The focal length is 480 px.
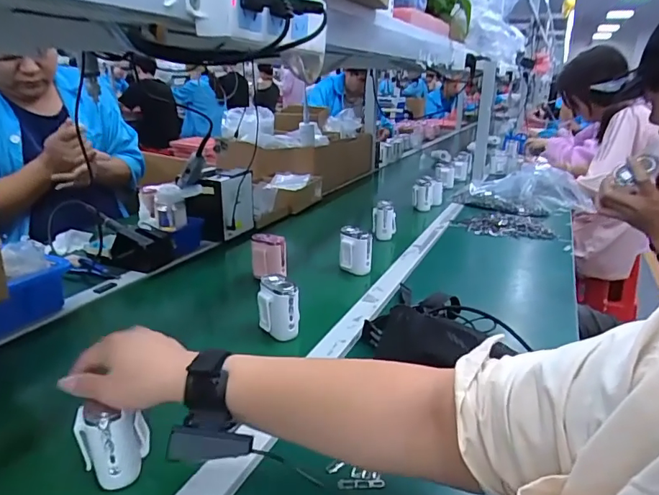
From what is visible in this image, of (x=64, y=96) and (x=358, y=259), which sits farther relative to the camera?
(x=64, y=96)

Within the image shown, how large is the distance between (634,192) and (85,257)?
986 millimetres

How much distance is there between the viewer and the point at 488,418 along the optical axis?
1.091 ft

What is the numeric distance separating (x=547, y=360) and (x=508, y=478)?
0.082 metres

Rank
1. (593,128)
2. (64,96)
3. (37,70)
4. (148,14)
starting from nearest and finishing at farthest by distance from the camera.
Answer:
(148,14), (37,70), (64,96), (593,128)

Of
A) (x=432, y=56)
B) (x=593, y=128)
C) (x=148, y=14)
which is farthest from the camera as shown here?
(x=593, y=128)

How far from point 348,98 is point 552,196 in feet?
4.708

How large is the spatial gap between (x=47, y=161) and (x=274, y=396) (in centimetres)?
104.2

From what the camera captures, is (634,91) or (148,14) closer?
(148,14)

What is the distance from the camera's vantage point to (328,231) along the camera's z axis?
153.2 cm

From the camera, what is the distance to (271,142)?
1.564m

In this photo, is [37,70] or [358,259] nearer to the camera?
[358,259]

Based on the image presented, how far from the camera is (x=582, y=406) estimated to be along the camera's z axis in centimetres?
28.3

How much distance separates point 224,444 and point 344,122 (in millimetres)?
1600

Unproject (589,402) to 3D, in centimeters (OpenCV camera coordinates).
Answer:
(15.1, 9.0, 28.1)

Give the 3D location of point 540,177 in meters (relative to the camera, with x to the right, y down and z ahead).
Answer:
(0.618, -0.205, 1.415)

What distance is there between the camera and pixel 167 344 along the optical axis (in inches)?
18.21

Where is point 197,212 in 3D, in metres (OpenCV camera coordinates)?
(-0.288, -0.076, 1.054)

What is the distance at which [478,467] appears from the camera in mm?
338

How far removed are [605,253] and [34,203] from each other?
1.798 metres

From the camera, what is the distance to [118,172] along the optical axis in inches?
55.08

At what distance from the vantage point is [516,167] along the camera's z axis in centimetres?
186.4

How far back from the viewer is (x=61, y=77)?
1369 mm
